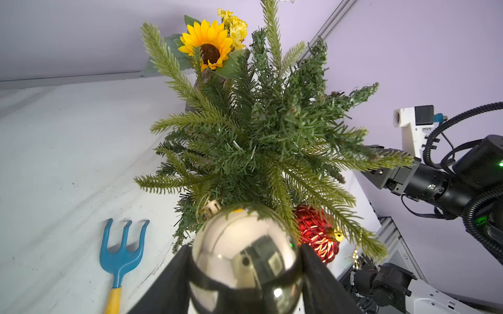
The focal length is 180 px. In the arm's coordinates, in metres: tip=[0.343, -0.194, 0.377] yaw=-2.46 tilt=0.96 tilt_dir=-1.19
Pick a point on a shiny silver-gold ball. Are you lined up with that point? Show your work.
Shiny silver-gold ball: at (245, 267)
Going straight down, the gripper lands at: (248, 254)
Error right in the picture ≈ -0.012 m
Error up in the picture ≈ -0.002 m
Picture right, in the arm's axes = (cos(yaw), sin(yaw)) = (cos(-2.46), sin(-2.46)) = (-0.777, -0.630)
Picture up, in the arm's axes = (-sin(yaw), cos(yaw)) = (0.630, -0.777)
Move = error right · picture right + error up · picture up = -0.012 · (-0.777, -0.630) + (-0.002) · (0.630, -0.777) = (0.008, 0.009) m
Target = tip + move = (0.343, -0.194) + (0.008, 0.009) = (0.351, -0.185) m
Length of the move = √(0.008² + 0.009²) = 0.012 m
Lined up (within 0.02 m)? 0.012 < 0.02, so yes
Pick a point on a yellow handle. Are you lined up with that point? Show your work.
Yellow handle: at (114, 299)
Going straight down, the gripper lands at: (248, 254)
Error right in the picture ≈ -0.109 m
Error up in the picture ≈ -0.080 m
Picture right, in the arm's axes = (cos(yaw), sin(yaw)) = (cos(-2.46), sin(-2.46)) = (-0.777, -0.630)
Picture up, in the arm's axes = (-sin(yaw), cos(yaw)) = (0.630, -0.777)
Move = error right · picture right + error up · picture up = -0.109 · (-0.777, -0.630) + (-0.080) · (0.630, -0.777) = (0.034, 0.131) m
Target = tip + move = (0.343, -0.194) + (0.034, 0.131) = (0.377, -0.063) m
Length of the move = √(0.034² + 0.131²) = 0.135 m
Lined up (within 0.02 m)? 0.135 ≥ 0.02, so no
